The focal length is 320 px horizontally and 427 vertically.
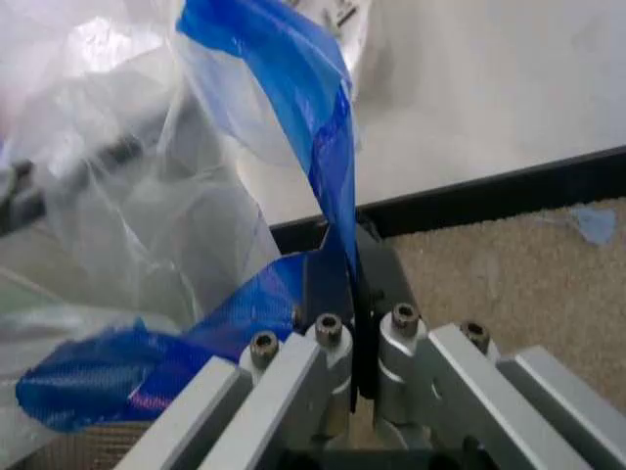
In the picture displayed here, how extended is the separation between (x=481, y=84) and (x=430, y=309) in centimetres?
21.7

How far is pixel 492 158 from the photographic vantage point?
41.5cm

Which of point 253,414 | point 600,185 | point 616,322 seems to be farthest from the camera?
point 600,185

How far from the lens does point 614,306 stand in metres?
0.30

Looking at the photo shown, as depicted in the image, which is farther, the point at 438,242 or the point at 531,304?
the point at 438,242

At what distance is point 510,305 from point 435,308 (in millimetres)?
79

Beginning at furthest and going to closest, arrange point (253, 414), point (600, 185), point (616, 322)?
1. point (600, 185)
2. point (616, 322)
3. point (253, 414)

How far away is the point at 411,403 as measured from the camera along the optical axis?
0.287 feet

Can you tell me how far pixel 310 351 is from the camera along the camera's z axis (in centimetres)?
7.5

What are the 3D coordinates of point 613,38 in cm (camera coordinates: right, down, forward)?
(31.9, -15.6, 32.7)

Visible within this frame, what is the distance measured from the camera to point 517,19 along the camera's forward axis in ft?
1.14

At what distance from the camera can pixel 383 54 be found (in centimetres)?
41.0

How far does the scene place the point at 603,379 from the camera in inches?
10.45

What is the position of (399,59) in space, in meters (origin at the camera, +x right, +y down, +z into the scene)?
(0.117, -0.172, 0.405)

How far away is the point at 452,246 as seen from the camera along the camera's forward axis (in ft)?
1.46

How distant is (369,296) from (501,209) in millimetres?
416

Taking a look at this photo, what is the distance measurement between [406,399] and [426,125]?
393mm

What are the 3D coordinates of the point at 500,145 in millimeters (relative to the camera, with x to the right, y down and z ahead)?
(248, -89, 406)

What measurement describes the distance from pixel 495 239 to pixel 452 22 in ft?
0.70

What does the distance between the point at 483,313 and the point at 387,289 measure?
31.1 cm

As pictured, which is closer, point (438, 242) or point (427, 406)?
point (427, 406)

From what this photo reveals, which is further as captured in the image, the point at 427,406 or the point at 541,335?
the point at 541,335

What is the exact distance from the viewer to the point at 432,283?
1.370 ft
